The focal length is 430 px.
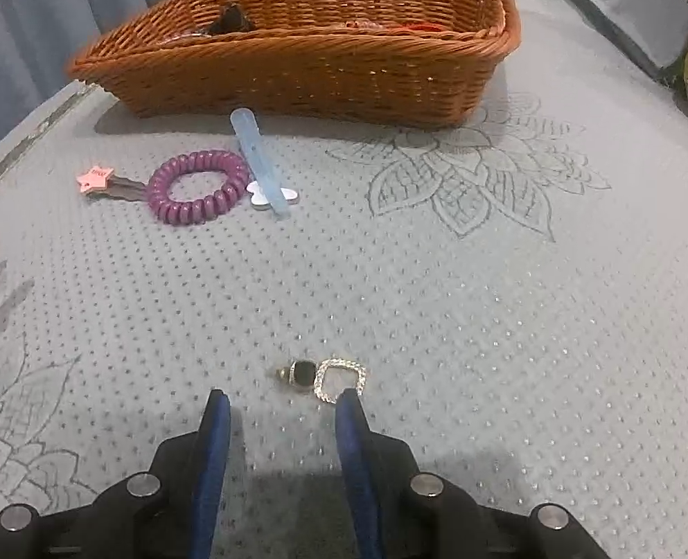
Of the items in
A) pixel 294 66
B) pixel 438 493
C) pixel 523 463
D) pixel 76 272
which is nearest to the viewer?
pixel 438 493

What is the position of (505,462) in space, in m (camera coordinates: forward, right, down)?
(0.110, 0.048, 0.052)

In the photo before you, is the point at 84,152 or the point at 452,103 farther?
the point at 84,152

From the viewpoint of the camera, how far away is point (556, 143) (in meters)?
0.21

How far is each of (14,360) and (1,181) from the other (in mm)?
213

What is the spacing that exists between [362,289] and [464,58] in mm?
108

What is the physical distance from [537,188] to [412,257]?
0.260 feet

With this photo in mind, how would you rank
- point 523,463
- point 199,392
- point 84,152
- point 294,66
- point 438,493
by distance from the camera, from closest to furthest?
point 438,493, point 523,463, point 199,392, point 294,66, point 84,152

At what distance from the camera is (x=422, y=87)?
19.2 cm

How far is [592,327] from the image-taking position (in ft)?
0.45

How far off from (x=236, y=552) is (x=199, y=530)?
0.04 meters

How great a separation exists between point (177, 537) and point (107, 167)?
0.24 meters

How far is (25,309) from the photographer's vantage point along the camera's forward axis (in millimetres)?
161

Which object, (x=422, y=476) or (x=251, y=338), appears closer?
(x=422, y=476)

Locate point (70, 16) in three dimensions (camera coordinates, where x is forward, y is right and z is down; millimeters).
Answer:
(492, -424, -444)

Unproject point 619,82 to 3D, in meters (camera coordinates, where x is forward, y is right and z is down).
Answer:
(0.294, 0.253, -0.176)

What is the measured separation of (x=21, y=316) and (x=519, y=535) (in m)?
0.21

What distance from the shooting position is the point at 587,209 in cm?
17.7

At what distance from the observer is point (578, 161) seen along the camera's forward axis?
0.664 ft

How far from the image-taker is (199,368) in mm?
136

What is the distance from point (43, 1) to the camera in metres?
0.44

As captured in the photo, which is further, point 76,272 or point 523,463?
point 76,272

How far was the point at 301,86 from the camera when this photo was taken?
0.21 meters
